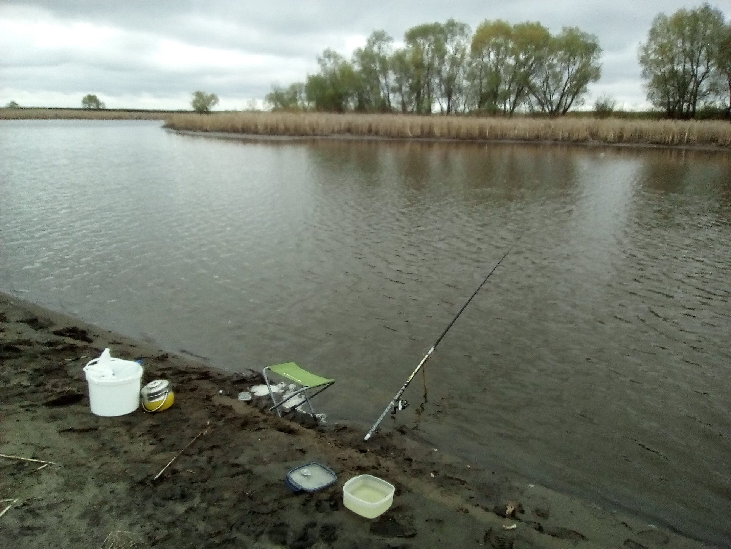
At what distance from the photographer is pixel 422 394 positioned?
5.89m

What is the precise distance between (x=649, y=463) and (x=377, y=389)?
2773 millimetres

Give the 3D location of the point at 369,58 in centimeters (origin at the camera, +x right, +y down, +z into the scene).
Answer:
(43, -2562, 6203)

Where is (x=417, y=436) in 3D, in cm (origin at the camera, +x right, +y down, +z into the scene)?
(51, 159, 512)

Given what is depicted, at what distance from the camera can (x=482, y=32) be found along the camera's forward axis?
59.6m

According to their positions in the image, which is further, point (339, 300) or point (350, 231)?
point (350, 231)

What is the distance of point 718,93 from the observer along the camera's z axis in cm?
4919

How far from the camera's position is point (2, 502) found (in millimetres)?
3320

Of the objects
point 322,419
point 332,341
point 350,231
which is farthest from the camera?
point 350,231

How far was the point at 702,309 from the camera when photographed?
8148 millimetres

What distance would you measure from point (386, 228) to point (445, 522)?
9884 mm

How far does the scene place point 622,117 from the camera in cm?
5191

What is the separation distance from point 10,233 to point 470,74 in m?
58.4

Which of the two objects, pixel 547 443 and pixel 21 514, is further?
pixel 547 443

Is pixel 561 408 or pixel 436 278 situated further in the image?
pixel 436 278

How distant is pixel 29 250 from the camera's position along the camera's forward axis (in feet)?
35.1

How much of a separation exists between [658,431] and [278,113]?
43583 millimetres

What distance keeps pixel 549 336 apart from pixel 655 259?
16.3 ft

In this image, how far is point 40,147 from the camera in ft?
107

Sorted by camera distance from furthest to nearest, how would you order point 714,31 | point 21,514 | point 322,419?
point 714,31 > point 322,419 > point 21,514

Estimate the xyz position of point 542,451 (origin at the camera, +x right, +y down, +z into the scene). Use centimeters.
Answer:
(167, 167, 493)

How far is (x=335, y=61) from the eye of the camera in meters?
61.3

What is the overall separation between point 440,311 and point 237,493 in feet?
16.1
